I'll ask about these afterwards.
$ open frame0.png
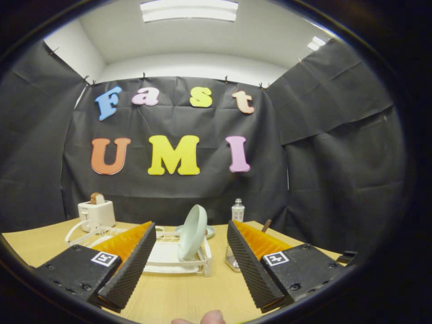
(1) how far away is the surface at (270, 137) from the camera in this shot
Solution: 113 centimetres
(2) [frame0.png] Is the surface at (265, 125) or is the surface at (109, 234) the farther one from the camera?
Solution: the surface at (265, 125)
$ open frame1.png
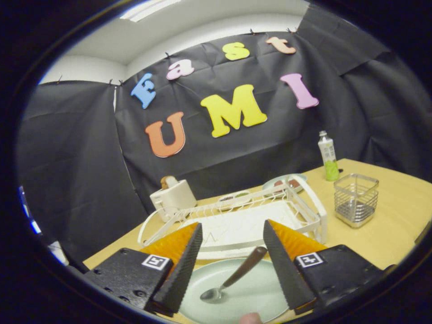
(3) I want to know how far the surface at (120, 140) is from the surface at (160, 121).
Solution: 43 centimetres
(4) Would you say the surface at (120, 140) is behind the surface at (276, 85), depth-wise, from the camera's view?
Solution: yes
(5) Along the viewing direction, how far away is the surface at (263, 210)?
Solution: 42 centimetres
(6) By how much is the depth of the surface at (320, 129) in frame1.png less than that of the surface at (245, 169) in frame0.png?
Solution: 35 centimetres
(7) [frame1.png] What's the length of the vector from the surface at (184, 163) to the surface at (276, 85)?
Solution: 85 centimetres
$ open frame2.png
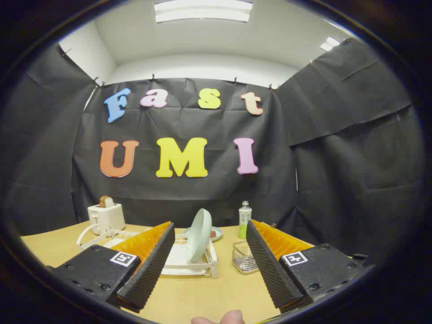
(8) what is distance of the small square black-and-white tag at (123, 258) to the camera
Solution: 5 centimetres
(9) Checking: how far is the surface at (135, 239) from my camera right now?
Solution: 9 centimetres
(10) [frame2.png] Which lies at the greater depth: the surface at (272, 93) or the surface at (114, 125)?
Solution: the surface at (272, 93)
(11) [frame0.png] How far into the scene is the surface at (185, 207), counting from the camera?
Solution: 90 centimetres
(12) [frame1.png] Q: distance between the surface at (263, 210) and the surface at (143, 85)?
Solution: 133 centimetres
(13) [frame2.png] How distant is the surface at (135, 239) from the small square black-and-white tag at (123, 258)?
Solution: 4 centimetres
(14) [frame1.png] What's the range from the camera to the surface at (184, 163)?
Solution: 95 centimetres
